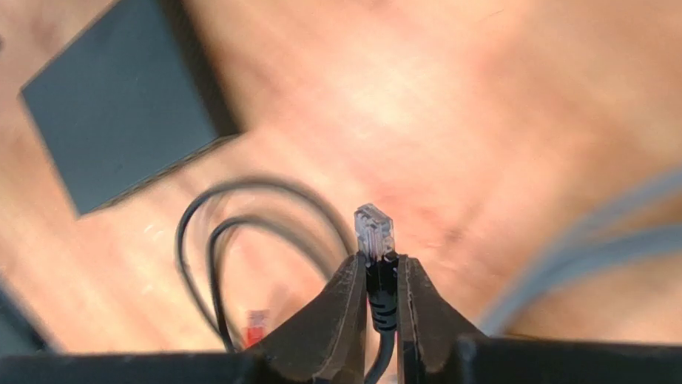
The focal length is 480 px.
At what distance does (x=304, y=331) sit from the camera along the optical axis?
0.285 feet

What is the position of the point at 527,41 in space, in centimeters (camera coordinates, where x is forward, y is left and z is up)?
(20.4, -8.2, 6.6)

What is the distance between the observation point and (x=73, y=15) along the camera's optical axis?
349mm

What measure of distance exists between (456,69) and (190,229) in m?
0.22

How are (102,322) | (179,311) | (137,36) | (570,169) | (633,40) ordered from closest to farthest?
(633,40)
(570,169)
(137,36)
(179,311)
(102,322)

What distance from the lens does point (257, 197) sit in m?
0.31

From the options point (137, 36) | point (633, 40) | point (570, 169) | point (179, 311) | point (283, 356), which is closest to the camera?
point (283, 356)

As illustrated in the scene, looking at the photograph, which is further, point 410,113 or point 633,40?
point 410,113

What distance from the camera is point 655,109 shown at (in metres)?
0.18

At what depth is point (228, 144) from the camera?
0.31 meters

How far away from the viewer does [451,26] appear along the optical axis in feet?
0.72

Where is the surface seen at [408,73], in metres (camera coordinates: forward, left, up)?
(0.235, -0.034, 0.058)

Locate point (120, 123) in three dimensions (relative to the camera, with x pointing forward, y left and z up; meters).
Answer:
(0.314, 0.138, 0.043)

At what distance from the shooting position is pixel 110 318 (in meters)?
0.43

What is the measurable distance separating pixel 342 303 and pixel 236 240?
0.23 meters

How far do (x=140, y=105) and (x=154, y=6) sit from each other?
0.06m

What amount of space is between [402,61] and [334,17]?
44mm

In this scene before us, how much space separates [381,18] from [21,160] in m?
0.36

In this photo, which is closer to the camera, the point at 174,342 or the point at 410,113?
the point at 410,113

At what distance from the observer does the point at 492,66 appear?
0.703ft

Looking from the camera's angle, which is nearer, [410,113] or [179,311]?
[410,113]

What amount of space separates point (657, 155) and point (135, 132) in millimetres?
286

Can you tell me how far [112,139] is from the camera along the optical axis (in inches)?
12.66
